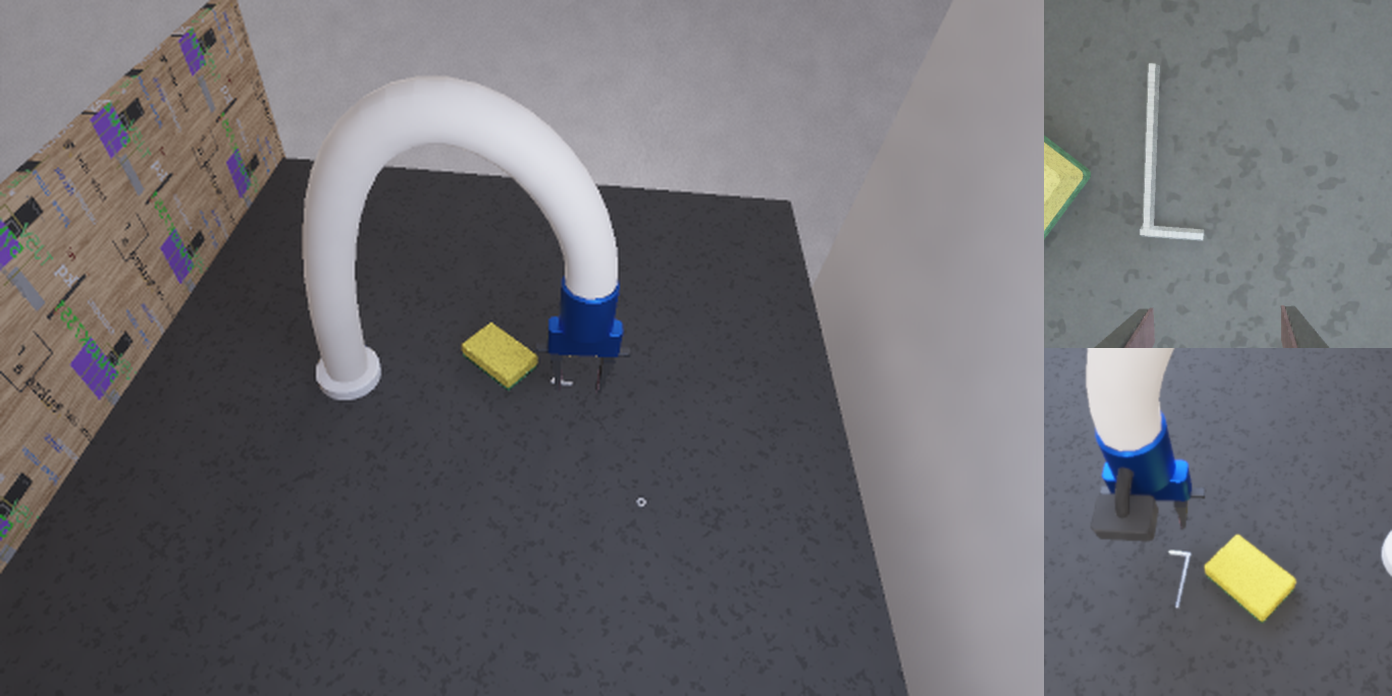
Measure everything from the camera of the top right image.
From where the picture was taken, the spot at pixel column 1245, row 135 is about 13.5 centimetres away.
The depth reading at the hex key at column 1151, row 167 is 13.4 centimetres.
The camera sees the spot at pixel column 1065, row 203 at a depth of 13.8 centimetres.
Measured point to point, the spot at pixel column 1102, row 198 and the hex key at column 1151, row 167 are 2.9 centimetres apart.
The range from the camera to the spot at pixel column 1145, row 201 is 13.6 centimetres.
